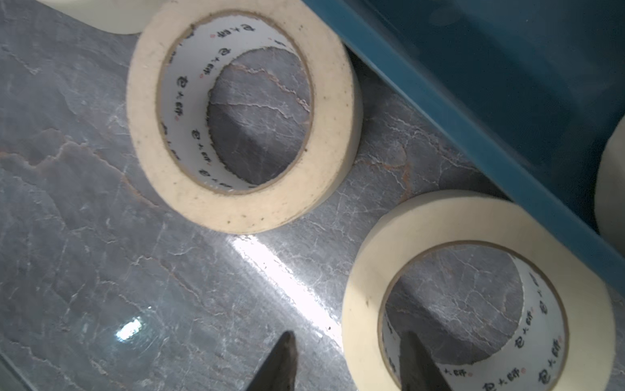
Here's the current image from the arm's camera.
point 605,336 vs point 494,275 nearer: point 605,336
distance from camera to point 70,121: 21.0 centimeters
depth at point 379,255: 12.2 centimeters
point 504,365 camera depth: 13.4 centimeters
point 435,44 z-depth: 13.7 centimeters
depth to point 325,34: 11.9 centimeters
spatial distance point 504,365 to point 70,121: 30.8 centimeters
